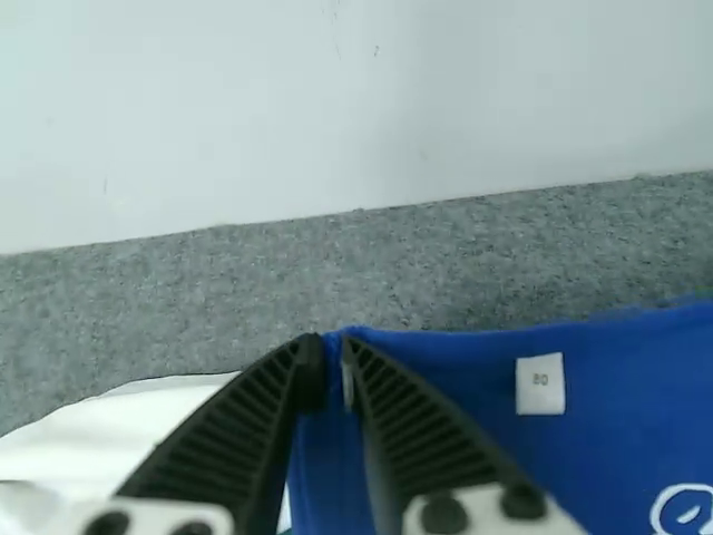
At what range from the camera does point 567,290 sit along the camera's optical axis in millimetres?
331

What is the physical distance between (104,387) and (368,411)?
0.278 m

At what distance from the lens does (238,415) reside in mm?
99

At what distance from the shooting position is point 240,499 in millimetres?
79

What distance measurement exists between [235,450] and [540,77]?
29.8cm

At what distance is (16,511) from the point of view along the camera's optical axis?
0.702 ft

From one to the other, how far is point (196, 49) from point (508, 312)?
0.244 meters

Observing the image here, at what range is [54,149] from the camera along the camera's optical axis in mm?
327

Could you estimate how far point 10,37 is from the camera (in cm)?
26.5

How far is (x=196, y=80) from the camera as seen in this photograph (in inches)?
11.59

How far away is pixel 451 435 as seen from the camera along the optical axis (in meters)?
0.094

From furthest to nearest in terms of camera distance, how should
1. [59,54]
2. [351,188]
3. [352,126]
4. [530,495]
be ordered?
1. [351,188]
2. [352,126]
3. [59,54]
4. [530,495]

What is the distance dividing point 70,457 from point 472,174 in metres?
0.299

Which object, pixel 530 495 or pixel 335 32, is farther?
pixel 335 32

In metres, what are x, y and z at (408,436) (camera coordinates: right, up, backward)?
(0.010, -0.031, -0.095)

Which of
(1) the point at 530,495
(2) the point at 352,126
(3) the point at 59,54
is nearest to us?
(1) the point at 530,495

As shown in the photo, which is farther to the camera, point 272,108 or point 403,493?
point 272,108

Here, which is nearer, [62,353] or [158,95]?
[158,95]

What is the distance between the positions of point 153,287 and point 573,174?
0.320 m

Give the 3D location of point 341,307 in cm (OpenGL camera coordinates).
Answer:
(-1.0, -2.6, -34.0)

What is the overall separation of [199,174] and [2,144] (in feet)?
0.397

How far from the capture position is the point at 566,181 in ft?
1.251

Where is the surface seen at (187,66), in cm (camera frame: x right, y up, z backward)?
(-9.5, 11.5, -28.7)
